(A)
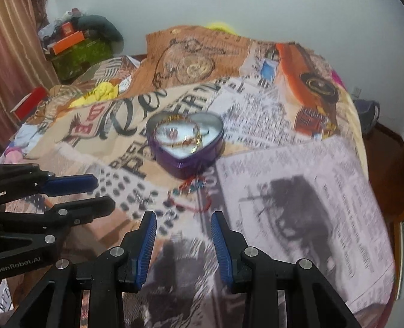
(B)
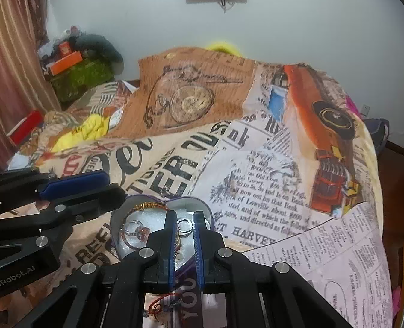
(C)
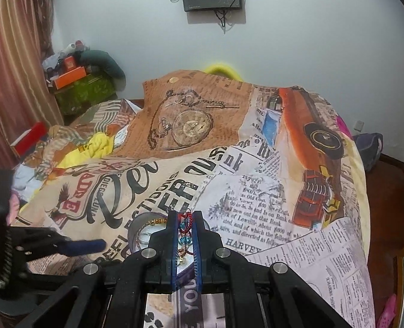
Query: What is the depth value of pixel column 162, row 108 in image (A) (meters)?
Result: 0.34
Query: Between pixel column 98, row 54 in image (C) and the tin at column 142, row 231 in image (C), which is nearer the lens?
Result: tin at column 142, row 231 in image (C)
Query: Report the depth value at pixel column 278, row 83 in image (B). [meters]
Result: 0.56
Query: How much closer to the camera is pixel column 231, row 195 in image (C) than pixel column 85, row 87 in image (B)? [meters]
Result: 0.70
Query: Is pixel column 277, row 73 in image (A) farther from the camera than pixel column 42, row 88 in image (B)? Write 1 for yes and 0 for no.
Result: 0
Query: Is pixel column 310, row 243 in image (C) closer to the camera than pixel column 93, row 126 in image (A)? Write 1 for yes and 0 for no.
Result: 1
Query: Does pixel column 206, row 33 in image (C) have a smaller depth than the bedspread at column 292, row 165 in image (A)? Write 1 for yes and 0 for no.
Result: 0
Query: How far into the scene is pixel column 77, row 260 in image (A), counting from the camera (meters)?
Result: 0.13
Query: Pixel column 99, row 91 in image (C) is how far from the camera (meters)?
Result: 1.38
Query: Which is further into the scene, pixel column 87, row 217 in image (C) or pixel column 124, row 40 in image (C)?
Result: pixel column 124, row 40 in image (C)
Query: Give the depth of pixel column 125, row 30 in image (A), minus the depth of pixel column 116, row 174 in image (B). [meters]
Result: 0.97
